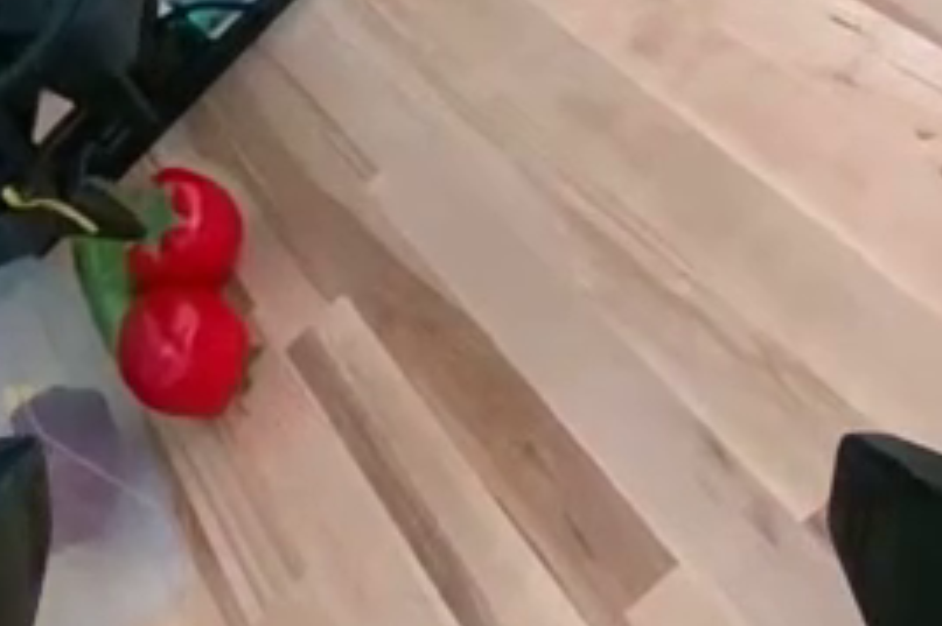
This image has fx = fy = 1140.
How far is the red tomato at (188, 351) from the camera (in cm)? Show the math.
Physical span ≈ 6.7 cm
Edge pixels: (117, 351), (246, 351)
Span in the image = 246 − 117 = 129 px
Depth = focal length × physical span ÷ span in the image = 1140 × 6.7 ÷ 129 = 59.2 cm
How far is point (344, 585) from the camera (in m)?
0.519
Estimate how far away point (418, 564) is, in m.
0.503
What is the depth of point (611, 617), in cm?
44.4
